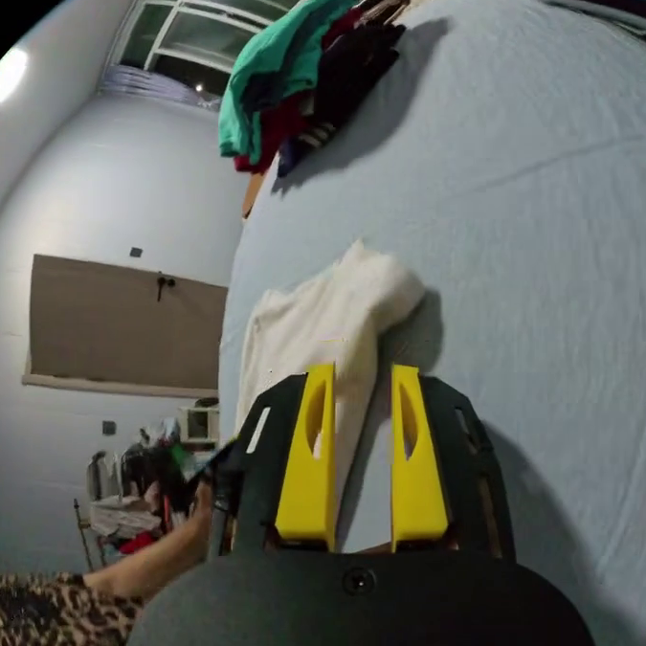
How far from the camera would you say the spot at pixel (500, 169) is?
6.5 inches or so.
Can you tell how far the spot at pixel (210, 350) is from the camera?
Roughly 91.1 inches from the viewpoint.
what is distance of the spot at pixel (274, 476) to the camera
It's 2.7 inches away.
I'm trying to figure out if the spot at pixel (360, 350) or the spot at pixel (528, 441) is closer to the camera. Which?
I'd say the spot at pixel (528, 441).
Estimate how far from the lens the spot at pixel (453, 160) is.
8.2 inches, roughly.
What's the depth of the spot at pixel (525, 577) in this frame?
Estimated at 1.0 inches.
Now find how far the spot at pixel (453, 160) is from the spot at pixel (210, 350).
Estimated: 95.2 inches.
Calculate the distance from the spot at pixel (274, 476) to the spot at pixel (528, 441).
~5.2 inches
